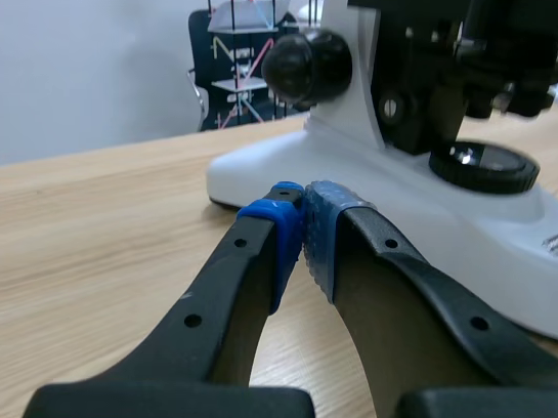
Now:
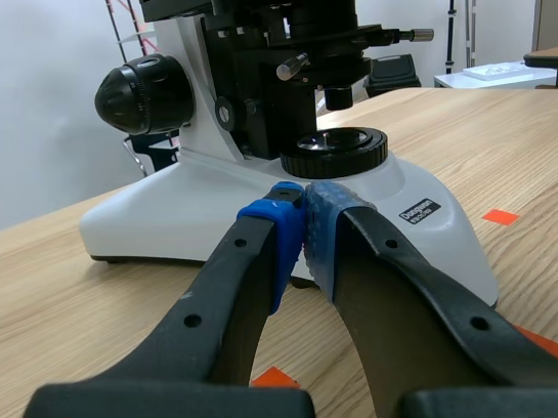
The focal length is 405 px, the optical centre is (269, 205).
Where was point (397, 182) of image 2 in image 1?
[536, 212]
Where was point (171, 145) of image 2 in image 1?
[236, 87]
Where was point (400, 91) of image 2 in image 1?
hidden
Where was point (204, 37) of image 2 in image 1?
[379, 27]
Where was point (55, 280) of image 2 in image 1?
[175, 213]
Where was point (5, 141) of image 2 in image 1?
[79, 48]
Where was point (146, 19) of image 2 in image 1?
[349, 5]
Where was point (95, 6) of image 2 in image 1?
out of view
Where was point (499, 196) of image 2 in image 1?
out of view
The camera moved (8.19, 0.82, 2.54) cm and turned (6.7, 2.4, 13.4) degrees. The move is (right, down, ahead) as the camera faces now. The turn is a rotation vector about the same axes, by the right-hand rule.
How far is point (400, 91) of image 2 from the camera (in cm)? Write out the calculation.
In image 1: hidden, so can't triangulate
Depth by eye: about 76.4 cm
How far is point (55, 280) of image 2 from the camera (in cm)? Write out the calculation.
In image 1: (175, 213)
Lens distortion: small
Corrected for the turn = (175, 213) rotated by (-6.7, -2.4, -13.4) degrees = (166, 285)
Shift in x = 166 - 55 = 111 px
Pixels from centre = 166 - 269 = -103 px
Depth = (focal length * move right - pixels from centre * move ahead) / shift = (405 * 8.19 - (-103) * 2.54) / 111 = (3316.95 - (-261.62)) / 111 = 3578.57 / 111 = 32.2 cm
